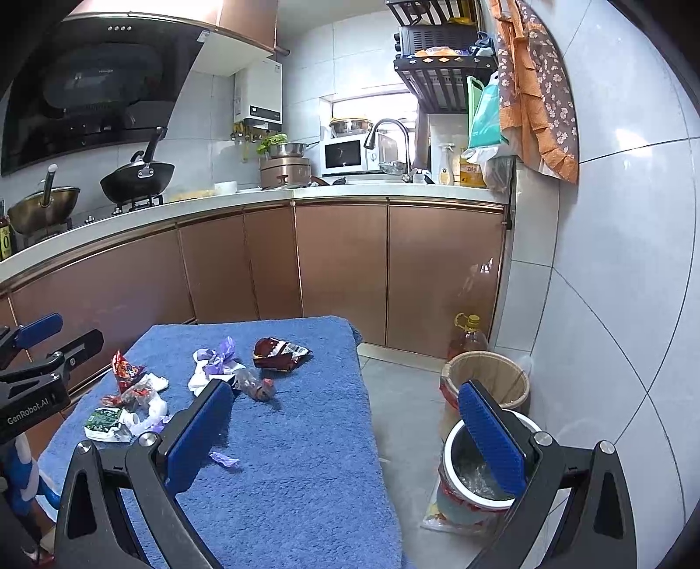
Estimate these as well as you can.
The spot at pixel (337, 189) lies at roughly 102.7cm from the camera.
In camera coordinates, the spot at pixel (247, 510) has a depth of 22.3cm.
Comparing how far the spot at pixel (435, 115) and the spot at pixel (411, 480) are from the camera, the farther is the spot at pixel (435, 115).
